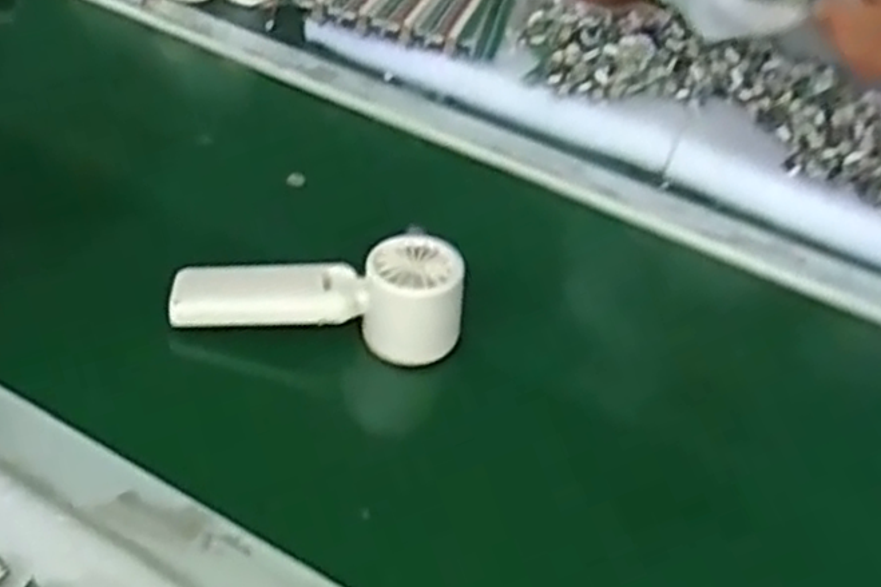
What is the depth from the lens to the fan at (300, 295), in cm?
56.5
